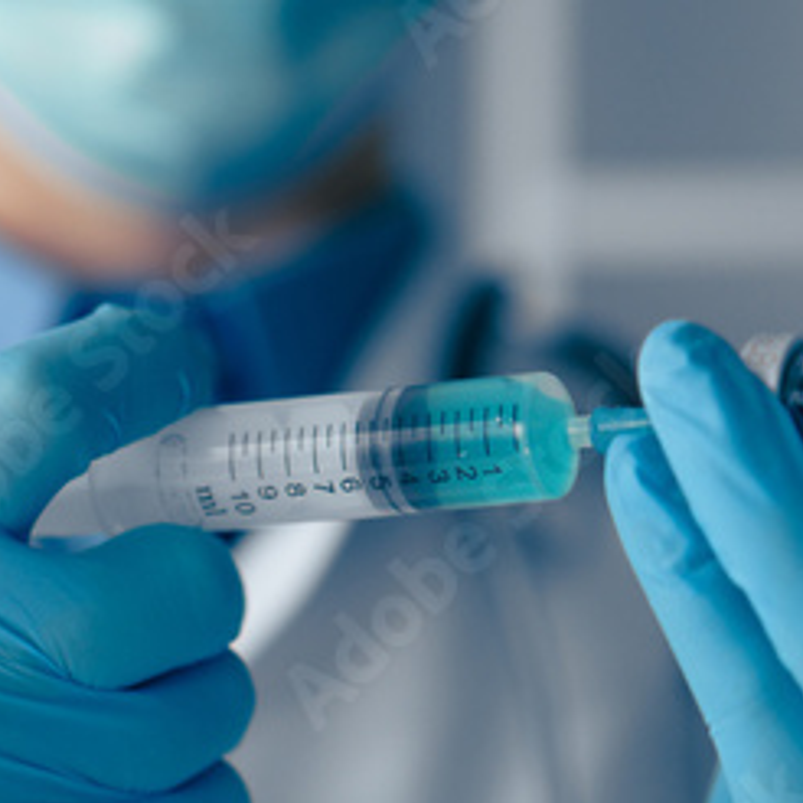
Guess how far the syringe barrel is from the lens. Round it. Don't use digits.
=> Twenty-eight centimetres
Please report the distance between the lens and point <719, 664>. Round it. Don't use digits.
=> Twenty-five centimetres
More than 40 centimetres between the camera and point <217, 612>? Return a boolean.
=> False
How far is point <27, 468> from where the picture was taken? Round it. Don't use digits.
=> Twenty-seven centimetres
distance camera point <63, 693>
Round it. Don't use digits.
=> Twenty-seven centimetres
